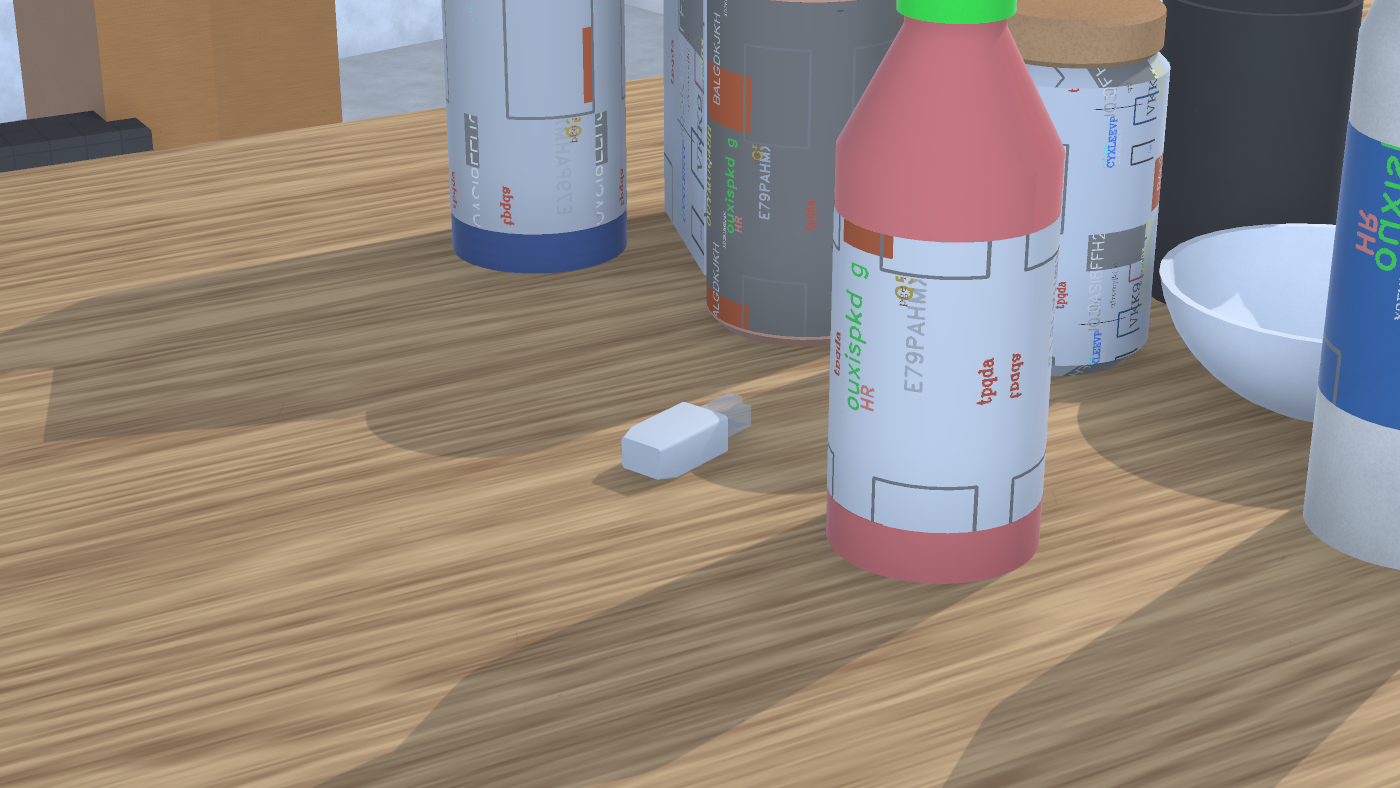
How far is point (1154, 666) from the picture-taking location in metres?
0.56

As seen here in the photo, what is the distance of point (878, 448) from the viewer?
59.3cm

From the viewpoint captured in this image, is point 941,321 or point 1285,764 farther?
point 941,321

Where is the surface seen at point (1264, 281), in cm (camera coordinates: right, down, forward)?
(18.7, -3.7, 75.3)

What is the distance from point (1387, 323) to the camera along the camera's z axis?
589 mm

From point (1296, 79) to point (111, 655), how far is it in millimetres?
423

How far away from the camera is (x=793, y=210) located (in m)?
0.73

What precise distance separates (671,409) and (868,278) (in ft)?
0.39

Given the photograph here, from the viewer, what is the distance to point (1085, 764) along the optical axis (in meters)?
0.52

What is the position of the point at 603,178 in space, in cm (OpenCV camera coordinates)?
(-3.5, -7.8, 82.1)

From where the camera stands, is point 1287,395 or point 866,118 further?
point 1287,395

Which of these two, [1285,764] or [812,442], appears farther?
[812,442]

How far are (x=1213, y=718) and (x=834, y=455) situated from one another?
0.13 meters

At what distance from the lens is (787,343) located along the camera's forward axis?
756mm

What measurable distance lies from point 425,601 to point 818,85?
0.23 metres

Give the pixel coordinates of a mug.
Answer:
[1253, 115]

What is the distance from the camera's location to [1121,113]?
697 mm

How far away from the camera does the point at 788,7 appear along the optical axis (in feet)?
2.33
